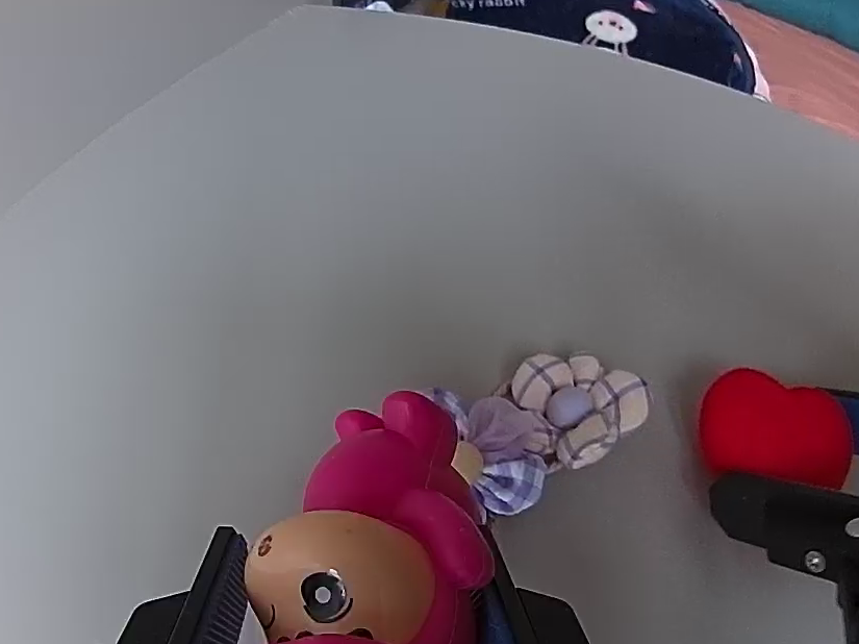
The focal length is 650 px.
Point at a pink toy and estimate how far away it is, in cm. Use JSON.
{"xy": [361, 584], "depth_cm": 8.9}
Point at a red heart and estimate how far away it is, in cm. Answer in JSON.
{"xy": [766, 428], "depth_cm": 13.8}
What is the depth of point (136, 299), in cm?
21.2
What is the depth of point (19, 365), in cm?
19.6
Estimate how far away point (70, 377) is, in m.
0.19
